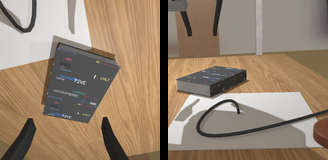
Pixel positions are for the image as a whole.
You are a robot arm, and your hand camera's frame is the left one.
what is distance between the spot at pixel <84, 113> and the spot at pixel <88, 17>
In centimeters, please.

22.1 cm

From the camera's point of view, which is nearer: the book near <78, 83> or the spot at pixel <143, 151>?

the book near <78, 83>

Say how far the spot at pixel <27, 6> is from the book near <78, 83>. In centimeters, please.

16.4 cm

what depth is the spot at pixel <61, 30> at
In centimeters, please.

20.9 cm

The spot at pixel <119, 22> — depth (centimeters)?

20.3 cm

Can you tell how far the spot at pixel <27, 6> is from the camera (centimeters)?

18.8 cm

How far is the spot at pixel <119, 22> away from the spot at pixel <61, 30> (centimeters)?

10.9 cm

How far is the spot at pixel <41, 66> from the spot at pixel <143, 151> (centimeters)?

54.6 cm

